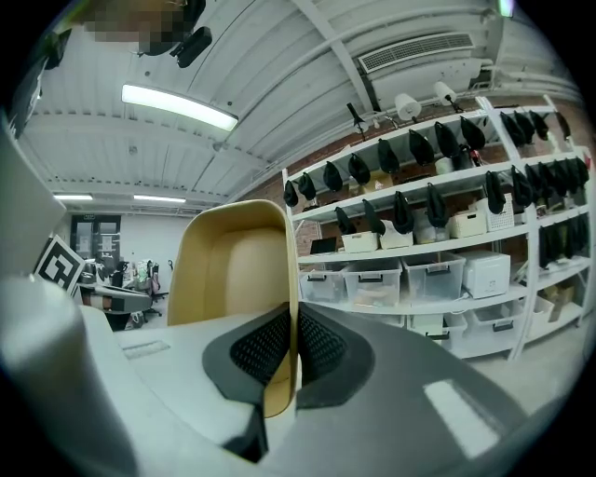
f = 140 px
> Point column 352, row 113 or the container at column 235, row 280, which one's closer?
container at column 235, row 280
> What's the depth of point column 301, row 124 in this frame? Give it in m. Leave out the unit.
1.76
> Checking: how far is point column 338, row 247 from my camera right now? Give it in m. Leave out the unit.
1.72
> Out of point column 264, row 171 and point column 386, row 131, which one is the farther away?
point column 264, row 171
> Determine whether point column 260, row 166 or point column 233, row 272 is closer to the camera.
point column 233, row 272
> If you measured straight from point column 301, row 124 to the container at column 235, row 280 with a ruler, what would you get? Give it in m. Leave out the unit.
2.34
> Based on this photo, what's the distance between point column 233, row 272 and point column 386, row 131? Give it in m. Leave out the unit.
2.06
